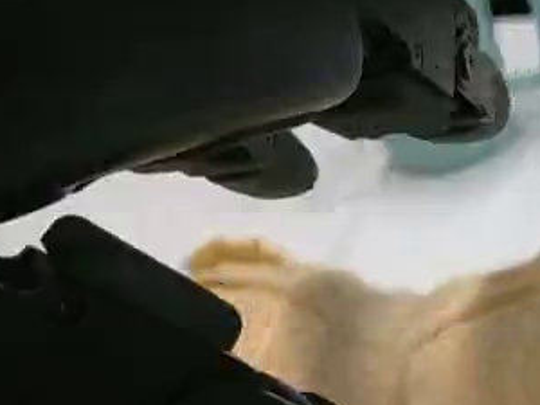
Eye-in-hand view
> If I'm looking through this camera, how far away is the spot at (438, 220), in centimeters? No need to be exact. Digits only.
35
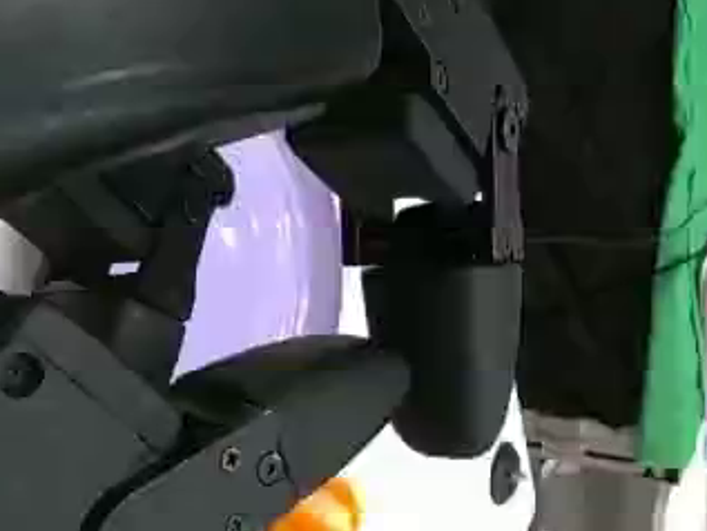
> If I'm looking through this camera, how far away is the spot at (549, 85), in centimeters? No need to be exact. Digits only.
96
